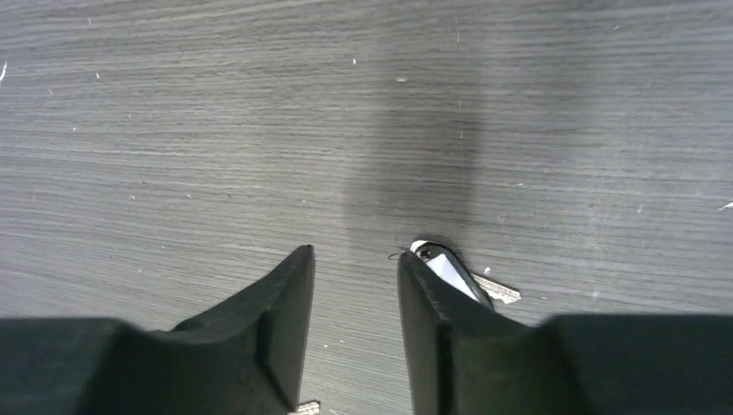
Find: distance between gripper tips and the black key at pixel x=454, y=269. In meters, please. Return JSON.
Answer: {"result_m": 0.049}
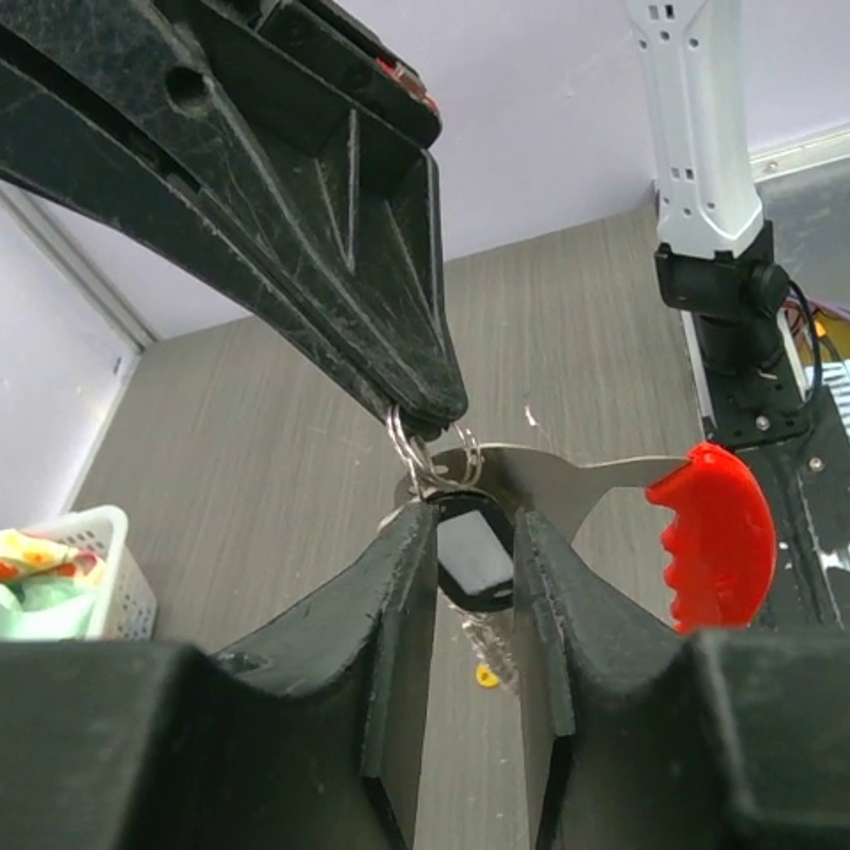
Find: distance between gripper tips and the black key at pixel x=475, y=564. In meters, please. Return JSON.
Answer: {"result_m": 0.025}
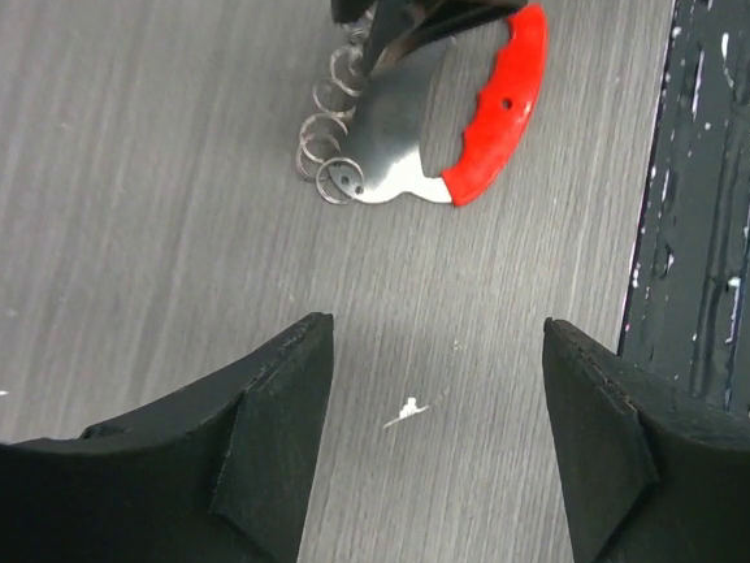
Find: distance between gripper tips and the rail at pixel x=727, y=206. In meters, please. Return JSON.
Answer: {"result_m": 0.223}
